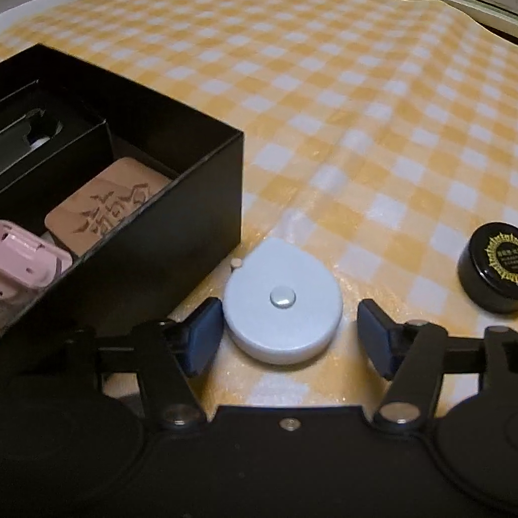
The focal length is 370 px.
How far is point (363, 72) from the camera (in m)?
0.300
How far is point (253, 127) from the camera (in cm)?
24.1
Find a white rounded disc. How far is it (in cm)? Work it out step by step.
Location: (283, 305)
Edge pixels: (237, 268), (328, 344)
Apparent size = sqrt((328 - 237)**2 + (344 - 268)**2) = 119 px
Real size ~ 5.1 cm
Depth = focal length * real size / apparent size = 370 * 5.1 / 119 = 15.9 cm
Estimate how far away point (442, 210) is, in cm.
20.9
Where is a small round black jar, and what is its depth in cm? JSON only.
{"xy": [501, 264], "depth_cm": 16.6}
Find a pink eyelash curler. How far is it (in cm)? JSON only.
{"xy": [7, 260], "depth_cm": 11.9}
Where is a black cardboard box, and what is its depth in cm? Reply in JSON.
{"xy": [155, 258], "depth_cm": 12.8}
